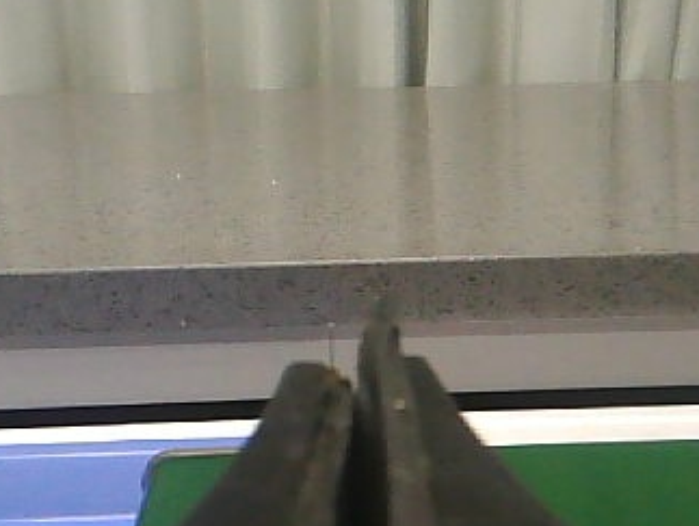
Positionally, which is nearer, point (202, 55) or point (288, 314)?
point (288, 314)

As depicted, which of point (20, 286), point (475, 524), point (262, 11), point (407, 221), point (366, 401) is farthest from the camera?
point (262, 11)

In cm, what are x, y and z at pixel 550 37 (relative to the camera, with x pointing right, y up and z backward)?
(23.0, 25.7, -119.8)

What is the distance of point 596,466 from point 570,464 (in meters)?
0.010

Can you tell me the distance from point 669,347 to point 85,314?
34.2cm

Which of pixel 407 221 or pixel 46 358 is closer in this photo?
pixel 46 358

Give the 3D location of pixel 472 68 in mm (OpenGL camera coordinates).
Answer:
(144, 228, -1226)

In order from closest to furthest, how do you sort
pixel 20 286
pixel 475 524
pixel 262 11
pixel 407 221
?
1. pixel 475 524
2. pixel 20 286
3. pixel 407 221
4. pixel 262 11

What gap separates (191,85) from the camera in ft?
4.031

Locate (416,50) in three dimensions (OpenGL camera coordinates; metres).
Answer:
(0.078, 0.245, -1.210)

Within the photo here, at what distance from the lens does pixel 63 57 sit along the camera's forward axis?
1203 millimetres

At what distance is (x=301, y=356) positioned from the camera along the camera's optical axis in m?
0.630

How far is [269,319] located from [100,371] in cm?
10.5

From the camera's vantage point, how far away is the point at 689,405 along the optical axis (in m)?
0.641

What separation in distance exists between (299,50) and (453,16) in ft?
0.592

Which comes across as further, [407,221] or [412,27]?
[412,27]

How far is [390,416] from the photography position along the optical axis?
0.104 metres

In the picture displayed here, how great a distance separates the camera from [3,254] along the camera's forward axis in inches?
25.16

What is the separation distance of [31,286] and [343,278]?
17.7 centimetres

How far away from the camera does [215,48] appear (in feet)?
3.942

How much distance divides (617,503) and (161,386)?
12.27 inches

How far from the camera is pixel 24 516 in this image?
1.751 feet

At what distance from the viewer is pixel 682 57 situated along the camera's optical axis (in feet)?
3.944
